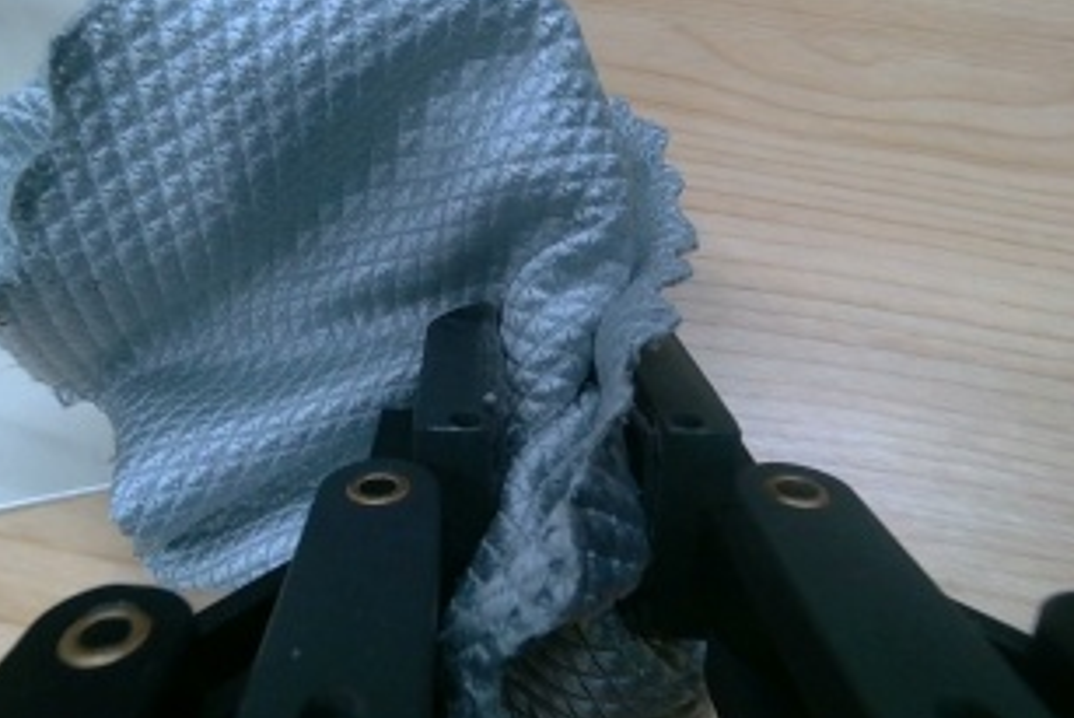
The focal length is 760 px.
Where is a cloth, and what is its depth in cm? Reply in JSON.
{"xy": [316, 152], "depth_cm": 8.0}
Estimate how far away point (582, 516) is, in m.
0.08
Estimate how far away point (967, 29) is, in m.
0.15
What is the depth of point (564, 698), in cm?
8.3
